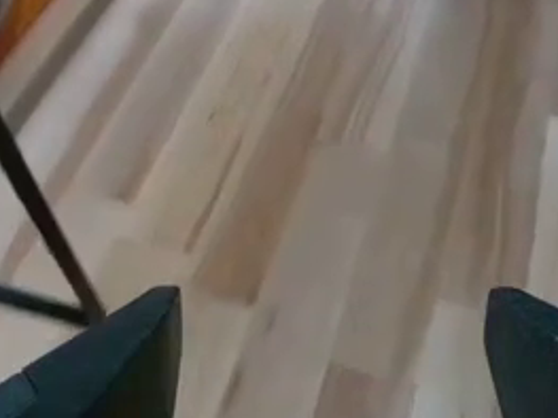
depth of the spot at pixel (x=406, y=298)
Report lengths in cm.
35.8 centimetres
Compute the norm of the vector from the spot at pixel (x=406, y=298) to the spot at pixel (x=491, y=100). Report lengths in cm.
15.6 centimetres
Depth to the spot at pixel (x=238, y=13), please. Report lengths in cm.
50.3 centimetres
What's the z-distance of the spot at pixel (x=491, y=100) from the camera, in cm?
43.8 centimetres
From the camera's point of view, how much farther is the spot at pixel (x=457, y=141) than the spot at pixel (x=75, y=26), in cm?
14.3 centimetres
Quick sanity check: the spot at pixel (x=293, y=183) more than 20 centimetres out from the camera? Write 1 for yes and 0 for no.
1
